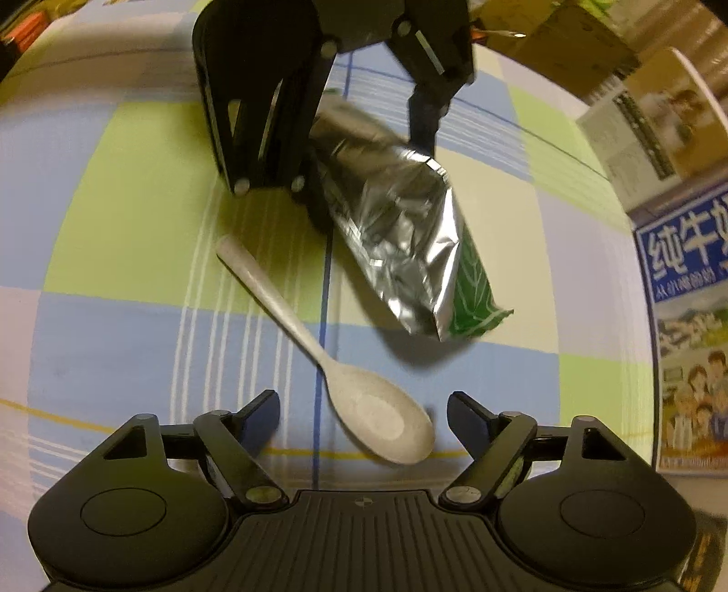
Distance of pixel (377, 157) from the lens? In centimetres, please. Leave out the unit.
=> 13.9
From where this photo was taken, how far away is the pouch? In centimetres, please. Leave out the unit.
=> 13.6
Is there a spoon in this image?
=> yes
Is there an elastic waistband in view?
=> no
